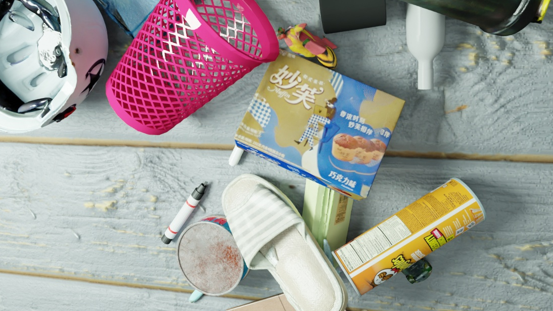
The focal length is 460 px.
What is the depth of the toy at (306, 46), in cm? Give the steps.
Edges: (278, 28), (335, 68)
Physical size across the view ≈ 10.3 cm
Size in the image = √((335 − 278)² + (68 − 28)²) = 70 px
Distance from the camera = focal length × physical size ÷ size in the image = 460 × 10.3 ÷ 70 = 67.7 cm
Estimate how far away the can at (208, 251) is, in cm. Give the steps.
Edges: (195, 222), (226, 293)
Physical size across the view ≈ 13.5 cm
Size in the image = √((226 − 195)² + (293 − 222)²) = 77 px
Distance from the camera = focal length × physical size ÷ size in the image = 460 × 13.5 ÷ 77 = 80.6 cm
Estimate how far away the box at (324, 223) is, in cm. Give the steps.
Edges: (347, 196), (334, 265)
Physical size across the view ≈ 11.4 cm
Size in the image = √((347 − 334)² + (265 − 196)²) = 70 px
Distance from the camera = focal length × physical size ÷ size in the image = 460 × 11.4 ÷ 70 = 74.9 cm
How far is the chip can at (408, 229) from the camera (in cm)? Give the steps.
Edges: (345, 275), (475, 195)
Physical size across the view ≈ 22.7 cm
Size in the image = √((475 − 345)² + (275 − 195)²) = 153 px
Distance from the camera = focal length × physical size ÷ size in the image = 460 × 22.7 ÷ 153 = 68.2 cm
